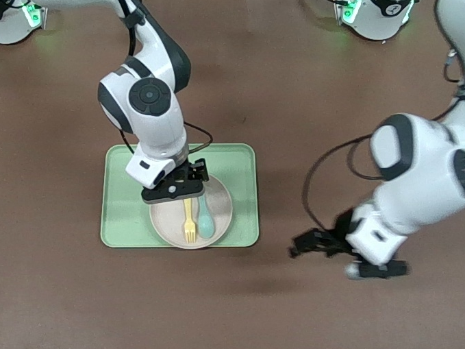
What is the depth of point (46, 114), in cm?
122.9
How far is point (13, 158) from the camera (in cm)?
118.4
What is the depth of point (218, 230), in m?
1.076
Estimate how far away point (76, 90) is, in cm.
124.5
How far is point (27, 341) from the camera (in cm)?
101.6
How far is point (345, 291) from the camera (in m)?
1.040
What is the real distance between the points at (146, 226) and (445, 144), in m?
0.679
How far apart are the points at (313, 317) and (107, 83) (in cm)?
68.2
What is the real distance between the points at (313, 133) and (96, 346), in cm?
74.9
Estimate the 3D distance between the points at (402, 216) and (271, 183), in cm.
48.2
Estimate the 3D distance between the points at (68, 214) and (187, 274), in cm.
33.4
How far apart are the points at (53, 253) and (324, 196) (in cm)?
67.8
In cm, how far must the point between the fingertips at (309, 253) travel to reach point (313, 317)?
21.6
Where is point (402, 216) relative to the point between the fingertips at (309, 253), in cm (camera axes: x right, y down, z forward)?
8.0, -9.1, -21.7
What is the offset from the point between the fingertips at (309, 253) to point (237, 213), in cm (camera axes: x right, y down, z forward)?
-11.8, -6.1, 21.8
